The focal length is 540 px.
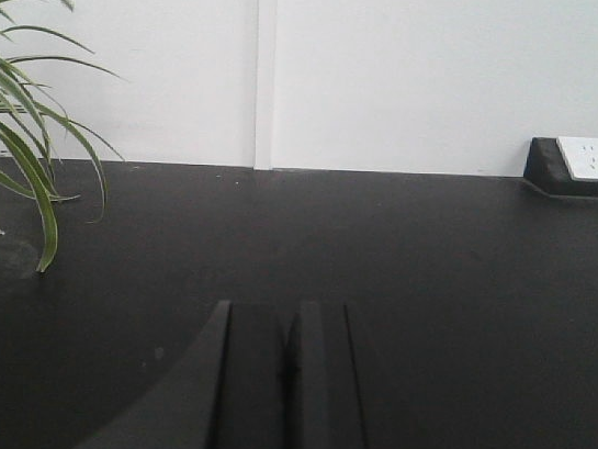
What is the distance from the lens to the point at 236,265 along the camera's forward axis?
55.0 centimetres

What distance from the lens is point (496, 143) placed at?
0.879 m

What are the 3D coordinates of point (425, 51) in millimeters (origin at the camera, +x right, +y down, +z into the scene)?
(190, -261, 811)

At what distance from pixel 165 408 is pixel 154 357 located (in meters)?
0.344

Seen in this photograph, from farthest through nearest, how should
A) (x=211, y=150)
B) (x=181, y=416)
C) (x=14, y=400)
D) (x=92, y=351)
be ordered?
(x=211, y=150) > (x=92, y=351) > (x=14, y=400) > (x=181, y=416)

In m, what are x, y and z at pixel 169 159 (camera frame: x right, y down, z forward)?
(-0.202, -0.102, 0.843)

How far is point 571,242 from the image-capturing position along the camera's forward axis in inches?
25.41

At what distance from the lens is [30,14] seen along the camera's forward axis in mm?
747

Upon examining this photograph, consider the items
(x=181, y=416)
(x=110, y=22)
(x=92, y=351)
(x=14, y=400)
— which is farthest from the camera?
(x=110, y=22)

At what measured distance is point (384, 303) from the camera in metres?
0.497

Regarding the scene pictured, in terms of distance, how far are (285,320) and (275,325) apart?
1.171 ft

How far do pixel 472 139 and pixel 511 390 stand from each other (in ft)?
1.821

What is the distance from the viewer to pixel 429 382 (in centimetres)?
39.9

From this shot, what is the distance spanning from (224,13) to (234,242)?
1.194 ft

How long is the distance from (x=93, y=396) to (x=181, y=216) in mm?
319

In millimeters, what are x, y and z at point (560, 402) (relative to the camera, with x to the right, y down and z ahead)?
(181, 123, 387)

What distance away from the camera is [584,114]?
2.856 ft

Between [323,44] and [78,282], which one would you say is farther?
[323,44]

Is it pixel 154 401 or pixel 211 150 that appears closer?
pixel 154 401

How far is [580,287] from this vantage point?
0.543 metres

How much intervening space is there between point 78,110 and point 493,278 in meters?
0.622

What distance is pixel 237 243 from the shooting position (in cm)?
59.8

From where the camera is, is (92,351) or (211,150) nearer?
(92,351)
